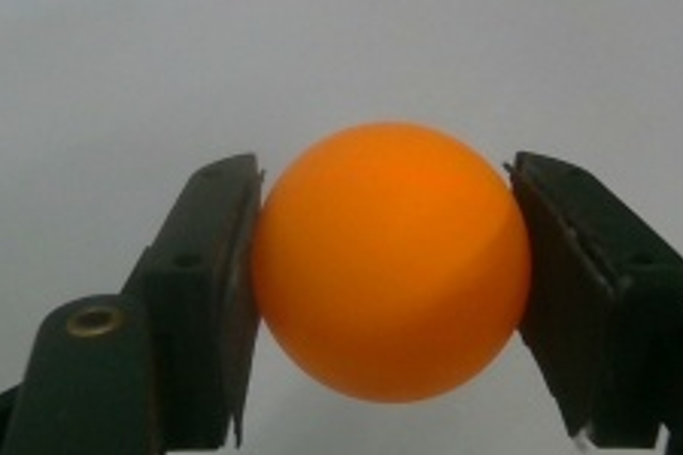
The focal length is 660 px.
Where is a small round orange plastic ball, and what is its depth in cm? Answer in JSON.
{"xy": [390, 256], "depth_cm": 6.9}
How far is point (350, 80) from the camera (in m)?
0.260
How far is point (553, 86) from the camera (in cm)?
29.6
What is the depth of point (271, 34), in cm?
26.1
